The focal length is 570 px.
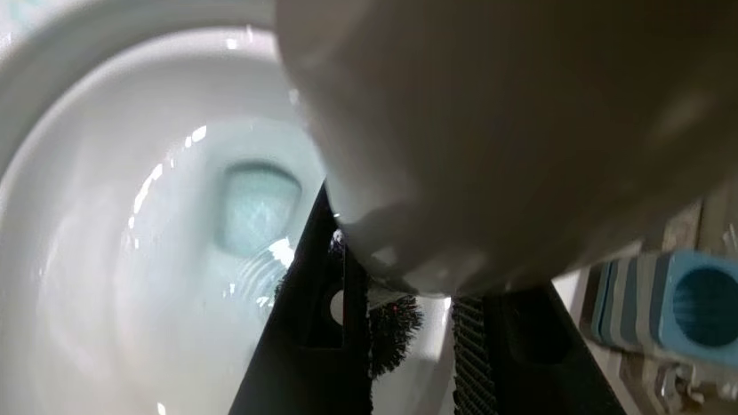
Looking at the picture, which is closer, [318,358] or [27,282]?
[318,358]

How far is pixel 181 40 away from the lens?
353 mm

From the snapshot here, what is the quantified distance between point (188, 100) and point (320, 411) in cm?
35.3

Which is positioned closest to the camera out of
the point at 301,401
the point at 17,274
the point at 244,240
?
the point at 301,401

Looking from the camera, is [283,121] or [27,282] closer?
[27,282]

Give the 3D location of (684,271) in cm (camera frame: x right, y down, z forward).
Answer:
(31.0, 6.3, 56.9)

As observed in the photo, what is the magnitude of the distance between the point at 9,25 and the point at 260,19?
5.23 inches

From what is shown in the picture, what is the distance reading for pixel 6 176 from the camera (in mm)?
329

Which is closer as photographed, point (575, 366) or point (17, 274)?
point (575, 366)

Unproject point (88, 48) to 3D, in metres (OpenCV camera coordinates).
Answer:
(-0.159, -0.090, 0.320)

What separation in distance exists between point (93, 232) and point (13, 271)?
0.059m

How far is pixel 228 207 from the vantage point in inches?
18.67

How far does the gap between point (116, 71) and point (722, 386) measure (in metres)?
0.645

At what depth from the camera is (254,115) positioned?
423 millimetres

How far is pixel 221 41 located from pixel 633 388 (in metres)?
0.641

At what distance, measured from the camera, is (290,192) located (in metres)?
0.482

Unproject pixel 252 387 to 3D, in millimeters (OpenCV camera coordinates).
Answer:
(-16, 24, 78)

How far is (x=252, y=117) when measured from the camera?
0.425m

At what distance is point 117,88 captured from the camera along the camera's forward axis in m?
0.357

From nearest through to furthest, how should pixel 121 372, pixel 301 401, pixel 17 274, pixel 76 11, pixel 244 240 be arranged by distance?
pixel 301 401 < pixel 76 11 < pixel 17 274 < pixel 121 372 < pixel 244 240

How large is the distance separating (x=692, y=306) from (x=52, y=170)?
0.580 m

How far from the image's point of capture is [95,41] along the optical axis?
12.54 inches

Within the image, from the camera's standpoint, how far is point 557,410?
0.076 meters
